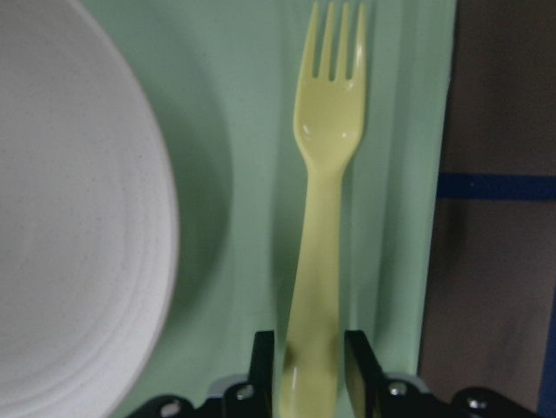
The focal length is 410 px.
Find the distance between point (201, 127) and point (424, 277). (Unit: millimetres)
~103 mm.

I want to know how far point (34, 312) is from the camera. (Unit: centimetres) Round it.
~16 cm.

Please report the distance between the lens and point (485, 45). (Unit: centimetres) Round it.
~15 cm.

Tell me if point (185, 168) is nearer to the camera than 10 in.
Yes.

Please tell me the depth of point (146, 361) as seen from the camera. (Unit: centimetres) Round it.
~14 cm.

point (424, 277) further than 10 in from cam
No.

